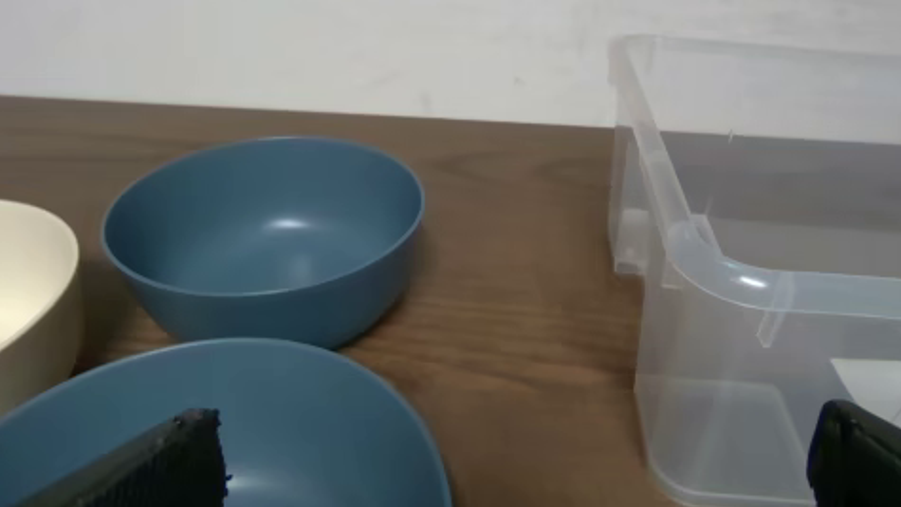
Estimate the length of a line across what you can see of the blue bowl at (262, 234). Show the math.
Real size ~ 15.5 cm
Edges: (103, 230), (411, 247)
Apparent size = sqrt((411 - 103)**2 + (247 - 230)**2) = 308 px
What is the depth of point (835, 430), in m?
0.084
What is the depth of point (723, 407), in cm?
22.6
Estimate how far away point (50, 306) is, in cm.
25.8
